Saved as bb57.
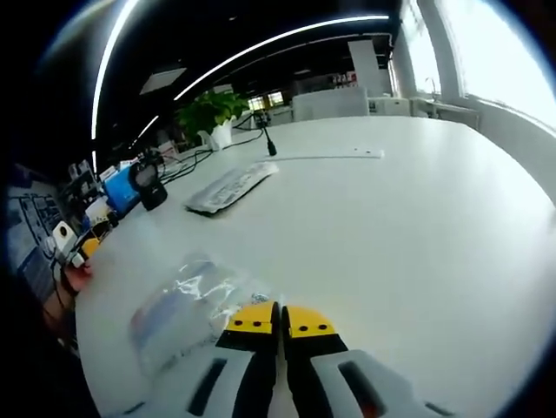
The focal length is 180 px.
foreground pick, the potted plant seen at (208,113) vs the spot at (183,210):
the spot at (183,210)
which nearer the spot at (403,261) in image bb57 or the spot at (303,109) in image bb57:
the spot at (403,261) in image bb57
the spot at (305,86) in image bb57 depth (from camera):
448.1 cm
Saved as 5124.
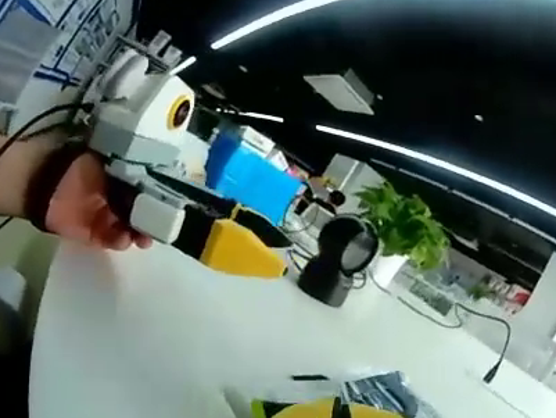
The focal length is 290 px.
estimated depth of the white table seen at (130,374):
12.7 cm
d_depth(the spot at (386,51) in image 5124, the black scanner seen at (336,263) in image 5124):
246.1 cm
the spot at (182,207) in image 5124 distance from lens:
16.1 cm
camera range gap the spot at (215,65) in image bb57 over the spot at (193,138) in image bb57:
235.8 cm
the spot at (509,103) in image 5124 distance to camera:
210.7 cm
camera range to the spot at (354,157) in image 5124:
577.2 cm
